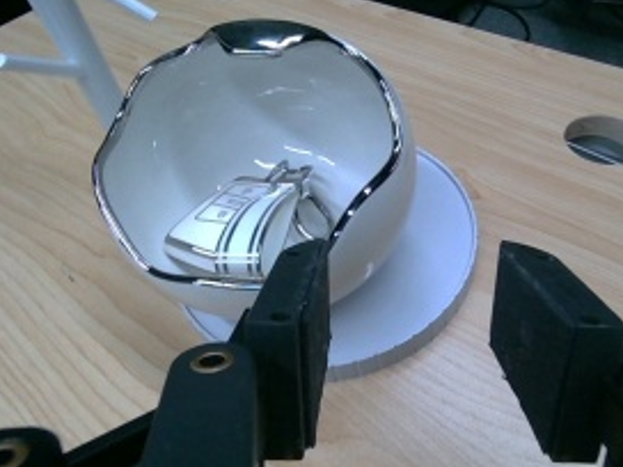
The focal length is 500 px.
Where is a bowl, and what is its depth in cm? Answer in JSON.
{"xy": [257, 156], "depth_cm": 26.9}
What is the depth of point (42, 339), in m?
0.263
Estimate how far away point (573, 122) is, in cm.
33.6
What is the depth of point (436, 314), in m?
0.237
